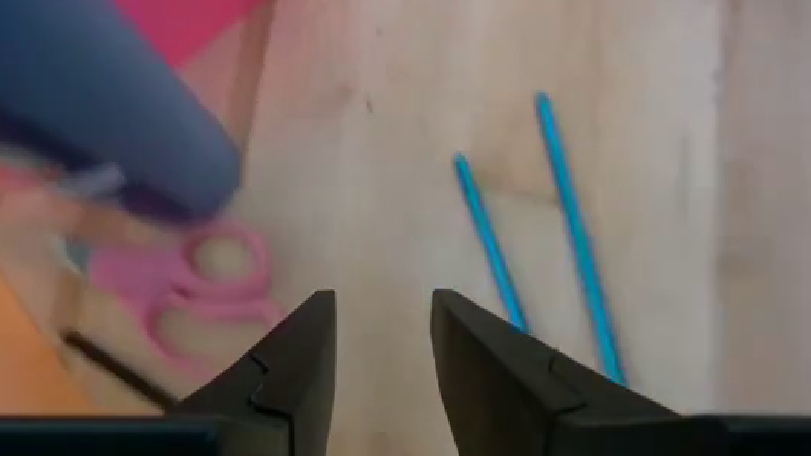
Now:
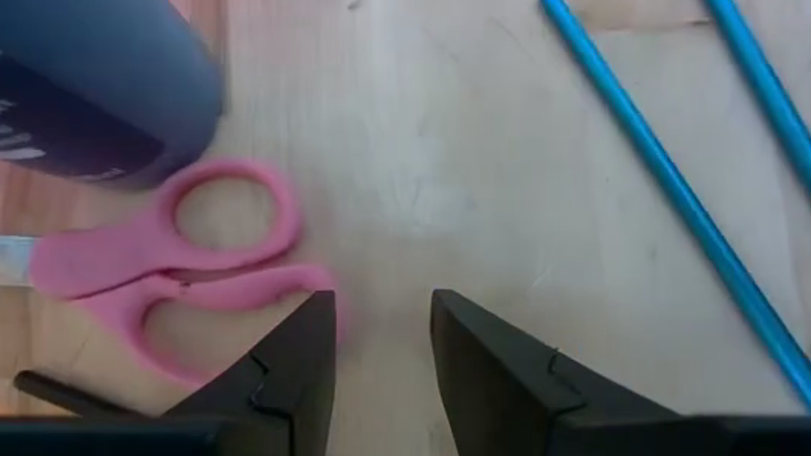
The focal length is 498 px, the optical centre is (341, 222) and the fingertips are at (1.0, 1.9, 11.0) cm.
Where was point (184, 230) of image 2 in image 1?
[194, 264]
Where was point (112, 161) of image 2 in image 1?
[152, 209]
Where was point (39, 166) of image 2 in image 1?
[104, 202]
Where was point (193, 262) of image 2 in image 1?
[197, 286]
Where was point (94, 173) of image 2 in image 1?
[139, 214]
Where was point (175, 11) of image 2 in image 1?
[216, 120]
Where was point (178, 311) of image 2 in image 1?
[181, 316]
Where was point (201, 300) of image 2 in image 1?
[197, 312]
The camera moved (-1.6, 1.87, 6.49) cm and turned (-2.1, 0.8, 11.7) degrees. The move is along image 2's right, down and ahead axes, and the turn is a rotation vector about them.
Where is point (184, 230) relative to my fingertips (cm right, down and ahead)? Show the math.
In image 1: (194, 264)
Lens distortion: small
Corrected for the turn = (194, 264) rotated by (2.1, -0.8, -11.7) degrees = (197, 276)
Disparity in y = 276 - 230 = 46 px
Pixels from centre = 276 - 222 = 54 px
Depth = (focal length * move down - pixels from centre * move ahead) / disparity = (498 * 1.87 - 54 * 6.49) / 46 = (931.26 - 350.46) / 46 = 580.8 / 46 = 12.6 cm
Right of the camera = (x - centre x) * depth / focal length = (184 - 341) * 12.6 / 498 = -4.0 cm
Down from the camera = (y - centre y) * depth / focal length = (230 - 222) * 12.6 / 498 = 0.2 cm
Offset = (right, down, depth) - fingertips = (-4.0, 0.2, 12.6) - (1.0, 1.9, 11.0) = (-5.0, -1.7, 1.6) cm
If I closed now, would that point be between the fingertips? no
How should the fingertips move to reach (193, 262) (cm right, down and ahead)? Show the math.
In image 1: (197, 286)
Lens distortion: small
Corrected for the turn = (197, 286) rotated by (2.1, -0.8, -11.7) degrees = (204, 296)
Disparity in y = 296 - 262 = 34 px
Pixels from centre = 296 - 222 = 74 px
Depth = (focal length * move down - pixels from centre * move ahead) / disparity = (498 * 1.87 - 74 * 6.49) / 34 = (931.26 - 480.26) / 34 = 451 / 34 = 13.3 cm
Right of the camera = (x - centre x) * depth / focal length = (193 - 341) * 13.3 / 498 = -4.0 cm
Down from the camera = (y - centre y) * depth / focal length = (262 - 222) * 13.3 / 498 = 1.1 cm
Offset = (right, down, depth) - fingertips = (-4.0, 1.1, 13.3) - (1.0, 1.9, 11.0) = (-5.0, -0.8, 2.3) cm
If I closed now, would that point be between the fingertips? no
